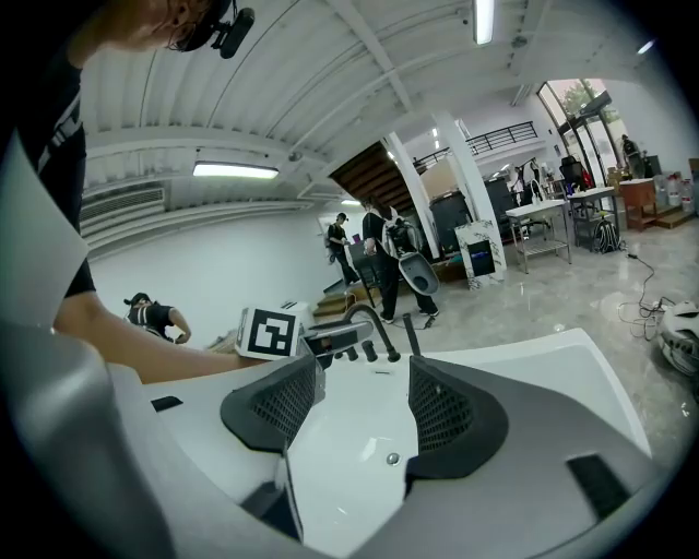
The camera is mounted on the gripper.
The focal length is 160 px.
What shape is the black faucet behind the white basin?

Curved, like a hook

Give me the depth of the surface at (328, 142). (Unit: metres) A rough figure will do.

2.3 m

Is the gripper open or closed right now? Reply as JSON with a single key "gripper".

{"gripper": "open"}

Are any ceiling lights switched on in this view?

Yes, there are lit strip lights on the ceiling.

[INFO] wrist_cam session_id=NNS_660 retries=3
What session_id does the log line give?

NNS_660

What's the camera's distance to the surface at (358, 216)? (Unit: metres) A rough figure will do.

5.7 m

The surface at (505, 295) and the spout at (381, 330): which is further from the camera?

the surface at (505, 295)

